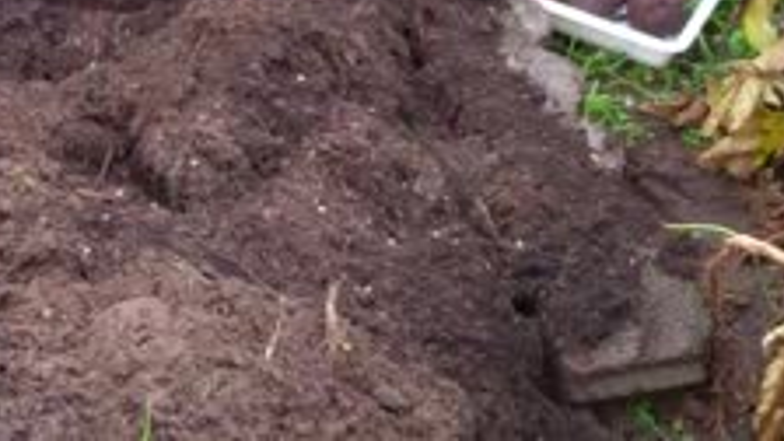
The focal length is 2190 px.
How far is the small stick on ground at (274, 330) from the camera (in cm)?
201.9
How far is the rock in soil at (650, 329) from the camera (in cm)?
229.9
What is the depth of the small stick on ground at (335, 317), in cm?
203.9
